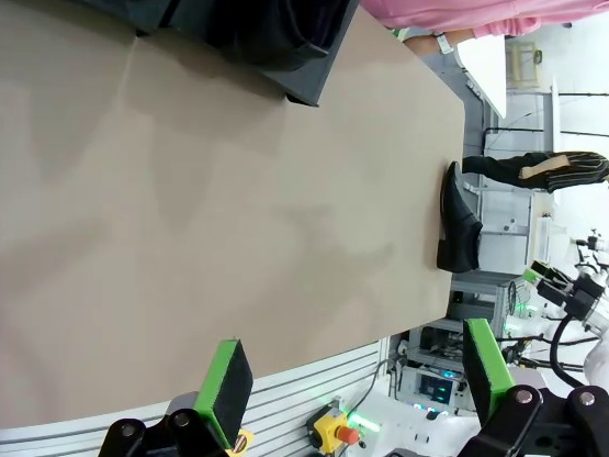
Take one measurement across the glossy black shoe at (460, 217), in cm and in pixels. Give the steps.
Actual size ≈ 8.9 cm
Endpoints: (441, 216), (477, 218)
Size in the image = √((477 - 441)² + (218 - 216)²) = 36 px
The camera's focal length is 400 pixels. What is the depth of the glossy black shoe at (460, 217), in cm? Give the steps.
Depth = focal length · actual size / size in the image = 400 · 8.9 / 36 = 98.9 cm
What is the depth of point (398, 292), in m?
0.806
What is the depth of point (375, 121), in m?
0.684
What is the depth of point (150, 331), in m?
0.368
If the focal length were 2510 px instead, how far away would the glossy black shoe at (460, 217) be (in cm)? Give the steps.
Depth = focal length · actual size / size in the image = 2510 · 8.9 / 36 = 620.5 cm
